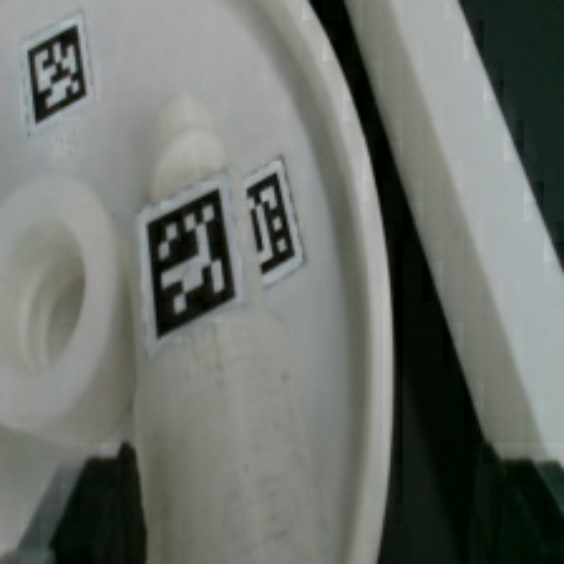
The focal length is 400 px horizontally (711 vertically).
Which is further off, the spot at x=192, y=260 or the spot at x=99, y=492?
the spot at x=192, y=260
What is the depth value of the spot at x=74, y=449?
~126mm
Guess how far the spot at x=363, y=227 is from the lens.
~127mm
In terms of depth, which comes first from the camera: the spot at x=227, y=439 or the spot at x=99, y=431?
the spot at x=227, y=439
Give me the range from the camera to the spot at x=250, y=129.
~147mm
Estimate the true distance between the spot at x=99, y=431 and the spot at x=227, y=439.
~56mm
